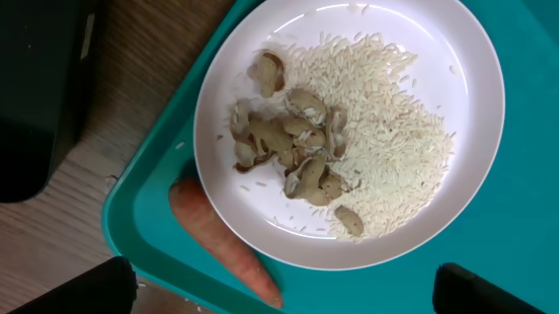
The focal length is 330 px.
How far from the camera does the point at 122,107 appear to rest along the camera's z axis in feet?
0.657

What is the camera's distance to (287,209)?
0.747ft

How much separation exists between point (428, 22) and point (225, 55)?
11.6cm

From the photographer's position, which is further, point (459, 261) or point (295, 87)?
point (459, 261)

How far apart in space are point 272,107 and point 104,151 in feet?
0.363

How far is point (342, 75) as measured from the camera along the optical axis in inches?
7.51

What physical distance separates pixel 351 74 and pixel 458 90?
0.072 meters

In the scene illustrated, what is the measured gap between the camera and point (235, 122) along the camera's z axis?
0.652 ft

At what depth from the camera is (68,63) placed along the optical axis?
0.157m

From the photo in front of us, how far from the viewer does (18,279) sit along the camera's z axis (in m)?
0.241

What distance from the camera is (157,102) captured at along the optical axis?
201mm

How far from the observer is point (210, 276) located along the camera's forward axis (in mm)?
249

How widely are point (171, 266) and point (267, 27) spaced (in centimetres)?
17.5

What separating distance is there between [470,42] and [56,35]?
0.756ft

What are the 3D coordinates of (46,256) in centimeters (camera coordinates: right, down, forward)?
(-16.6, 7.1, 23.5)

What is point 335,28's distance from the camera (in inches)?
7.30

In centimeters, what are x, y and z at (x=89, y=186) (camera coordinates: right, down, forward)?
(-12.5, 2.0, 21.8)

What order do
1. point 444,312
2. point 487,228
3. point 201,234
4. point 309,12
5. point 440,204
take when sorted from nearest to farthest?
point 444,312 → point 309,12 → point 201,234 → point 440,204 → point 487,228

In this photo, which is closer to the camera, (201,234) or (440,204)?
(201,234)

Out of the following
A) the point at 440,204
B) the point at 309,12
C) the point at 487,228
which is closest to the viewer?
the point at 309,12

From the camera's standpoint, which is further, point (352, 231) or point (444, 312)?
point (352, 231)

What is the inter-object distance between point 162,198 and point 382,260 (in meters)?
0.157

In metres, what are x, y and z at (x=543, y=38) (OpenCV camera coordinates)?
(0.165, -0.074, 0.200)
